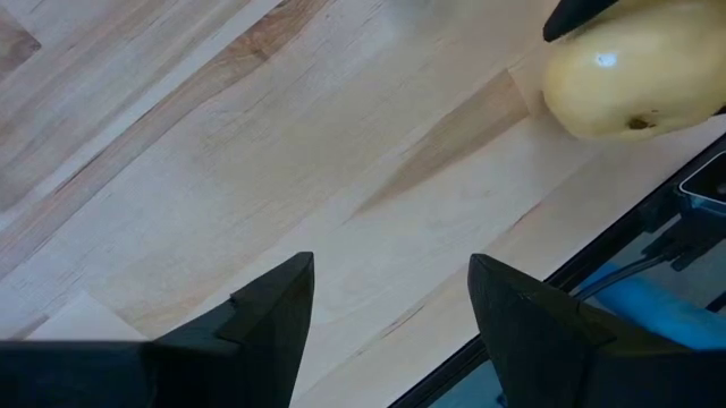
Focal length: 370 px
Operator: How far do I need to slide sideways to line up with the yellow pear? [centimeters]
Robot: 10.2 to the right
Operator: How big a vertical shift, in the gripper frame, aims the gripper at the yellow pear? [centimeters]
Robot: 5.1 up
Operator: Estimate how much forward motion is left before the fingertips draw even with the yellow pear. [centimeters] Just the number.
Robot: 6.5
